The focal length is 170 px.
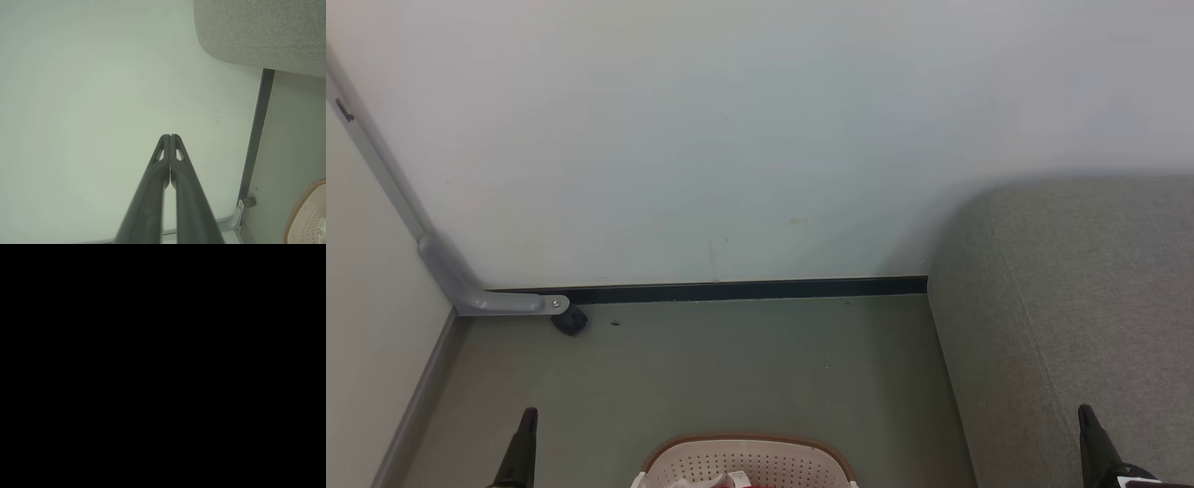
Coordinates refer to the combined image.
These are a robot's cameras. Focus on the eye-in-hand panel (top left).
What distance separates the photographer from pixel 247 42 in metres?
0.241

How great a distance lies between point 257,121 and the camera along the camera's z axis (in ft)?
2.242

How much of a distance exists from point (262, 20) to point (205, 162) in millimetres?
646

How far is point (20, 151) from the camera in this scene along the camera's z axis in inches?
25.64

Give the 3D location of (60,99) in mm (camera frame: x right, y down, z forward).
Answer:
(-348, -76, 597)

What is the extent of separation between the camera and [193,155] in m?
0.729

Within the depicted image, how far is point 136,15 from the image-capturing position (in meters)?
0.521

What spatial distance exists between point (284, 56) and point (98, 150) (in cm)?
67.0

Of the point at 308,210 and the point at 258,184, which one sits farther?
the point at 258,184

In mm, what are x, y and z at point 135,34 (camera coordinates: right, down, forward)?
(-82, -270, 540)

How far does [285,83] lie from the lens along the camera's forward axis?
56.3cm

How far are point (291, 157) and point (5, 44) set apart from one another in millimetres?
1000

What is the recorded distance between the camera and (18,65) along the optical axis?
547 millimetres

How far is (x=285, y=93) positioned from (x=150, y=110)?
1.641 ft

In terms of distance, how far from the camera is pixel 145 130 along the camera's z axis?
0.667m

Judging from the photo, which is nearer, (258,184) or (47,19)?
(47,19)
